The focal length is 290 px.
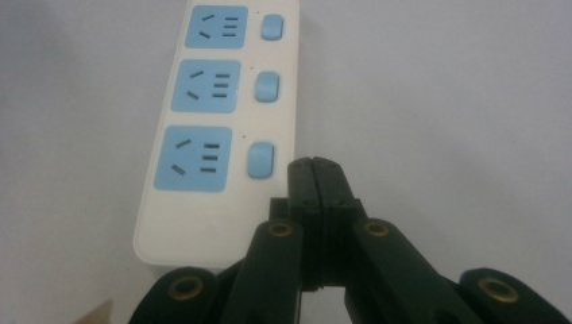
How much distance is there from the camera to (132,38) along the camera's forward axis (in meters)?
0.208

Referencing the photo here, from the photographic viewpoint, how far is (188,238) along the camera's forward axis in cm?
13.0

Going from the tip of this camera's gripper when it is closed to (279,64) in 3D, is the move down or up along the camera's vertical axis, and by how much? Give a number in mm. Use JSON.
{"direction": "up", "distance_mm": 61}

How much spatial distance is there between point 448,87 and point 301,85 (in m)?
0.097

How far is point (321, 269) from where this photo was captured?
0.267 feet

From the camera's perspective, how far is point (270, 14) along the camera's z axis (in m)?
0.177

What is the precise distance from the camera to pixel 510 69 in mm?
197

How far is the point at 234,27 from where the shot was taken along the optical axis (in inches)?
6.83

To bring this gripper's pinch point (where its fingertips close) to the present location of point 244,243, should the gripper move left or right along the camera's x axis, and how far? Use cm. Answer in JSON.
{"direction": "left", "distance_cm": 2.7}

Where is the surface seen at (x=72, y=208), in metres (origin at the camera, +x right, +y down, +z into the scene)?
(-0.121, 0.026, 0.164)

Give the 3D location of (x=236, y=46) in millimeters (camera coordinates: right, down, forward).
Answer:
(-28, -66, 168)

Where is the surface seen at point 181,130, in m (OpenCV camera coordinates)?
(-0.053, -0.016, 0.149)

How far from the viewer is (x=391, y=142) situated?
0.583 feet

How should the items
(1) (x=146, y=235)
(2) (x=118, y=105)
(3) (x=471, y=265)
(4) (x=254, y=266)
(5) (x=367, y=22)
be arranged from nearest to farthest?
(4) (x=254, y=266), (1) (x=146, y=235), (3) (x=471, y=265), (2) (x=118, y=105), (5) (x=367, y=22)

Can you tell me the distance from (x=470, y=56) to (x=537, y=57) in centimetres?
4.6

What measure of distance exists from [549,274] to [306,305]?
0.415 feet

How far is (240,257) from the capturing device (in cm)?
12.7

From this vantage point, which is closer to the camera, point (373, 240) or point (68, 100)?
point (373, 240)

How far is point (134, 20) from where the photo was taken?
214mm

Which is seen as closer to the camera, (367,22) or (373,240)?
(373,240)

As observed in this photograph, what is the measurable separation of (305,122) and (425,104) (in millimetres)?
78

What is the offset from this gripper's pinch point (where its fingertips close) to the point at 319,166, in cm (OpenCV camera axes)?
(0.4, -0.5, 0.1)

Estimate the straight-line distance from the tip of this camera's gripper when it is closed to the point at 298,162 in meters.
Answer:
0.016

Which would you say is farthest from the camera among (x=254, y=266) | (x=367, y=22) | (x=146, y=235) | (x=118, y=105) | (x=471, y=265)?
(x=367, y=22)

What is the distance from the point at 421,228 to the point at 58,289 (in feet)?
0.633

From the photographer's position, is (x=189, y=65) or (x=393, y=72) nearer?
(x=189, y=65)

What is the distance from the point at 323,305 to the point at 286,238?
0.310ft
